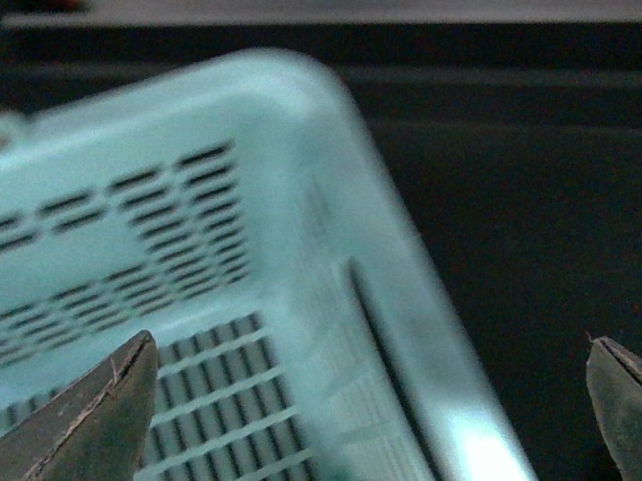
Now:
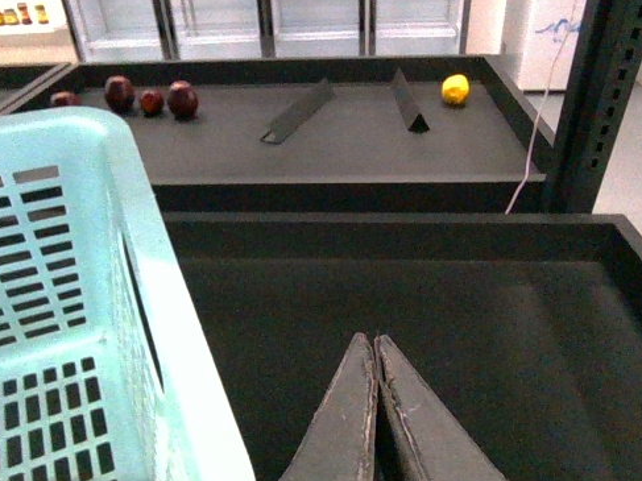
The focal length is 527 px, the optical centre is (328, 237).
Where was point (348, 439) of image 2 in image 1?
on the gripper
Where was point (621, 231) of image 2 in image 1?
out of view
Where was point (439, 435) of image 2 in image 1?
on the gripper
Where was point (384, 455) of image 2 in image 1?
on the gripper
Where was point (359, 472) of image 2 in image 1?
on the gripper
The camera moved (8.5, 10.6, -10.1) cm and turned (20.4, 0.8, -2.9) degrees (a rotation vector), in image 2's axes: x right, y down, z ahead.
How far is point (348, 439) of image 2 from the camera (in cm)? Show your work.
Match in image 1: it moves with the camera, so can't triangulate
Estimated depth ≈ 7.1 cm
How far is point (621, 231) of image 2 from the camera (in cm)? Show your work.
Match in image 1: out of view, so can't triangulate
Estimated depth ≈ 72.9 cm
